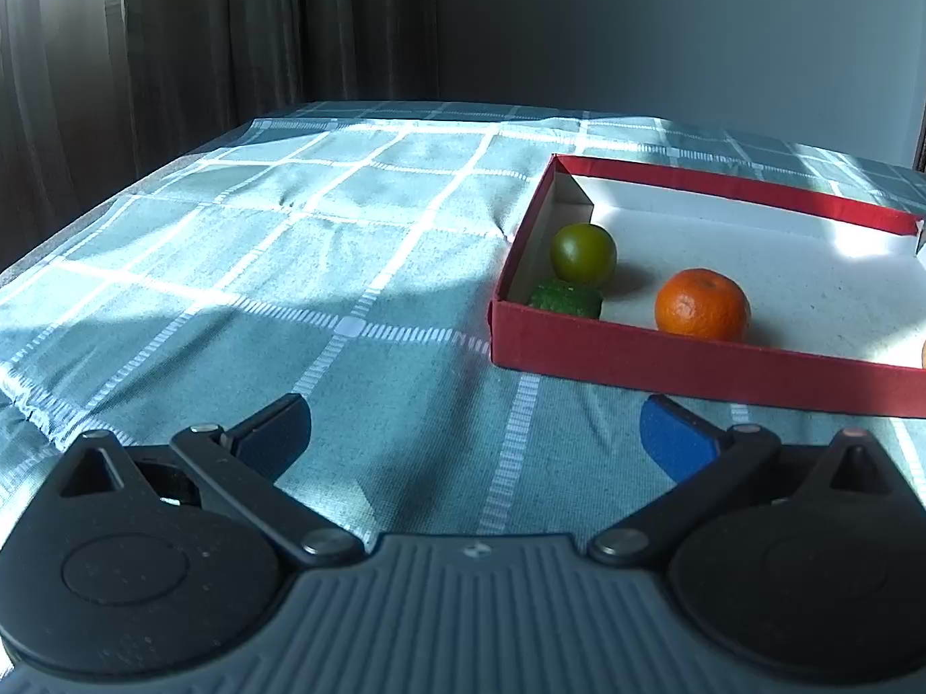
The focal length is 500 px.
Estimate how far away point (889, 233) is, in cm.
29.0
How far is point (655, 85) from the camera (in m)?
1.057
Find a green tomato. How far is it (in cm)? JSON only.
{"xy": [581, 252], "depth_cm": 24.1}
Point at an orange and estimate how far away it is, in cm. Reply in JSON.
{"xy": [700, 303], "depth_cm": 19.5}
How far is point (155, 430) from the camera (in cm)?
16.7
